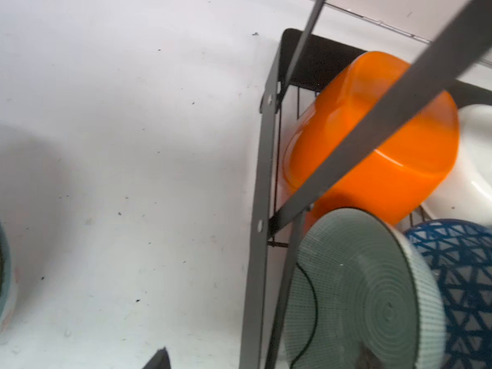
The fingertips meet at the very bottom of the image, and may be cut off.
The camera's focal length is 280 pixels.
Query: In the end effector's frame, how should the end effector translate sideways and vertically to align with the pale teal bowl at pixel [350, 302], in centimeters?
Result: 5.5 centimeters to the right, then 4.3 centimeters down
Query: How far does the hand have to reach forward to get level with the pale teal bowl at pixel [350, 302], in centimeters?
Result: approx. 6.7 centimeters
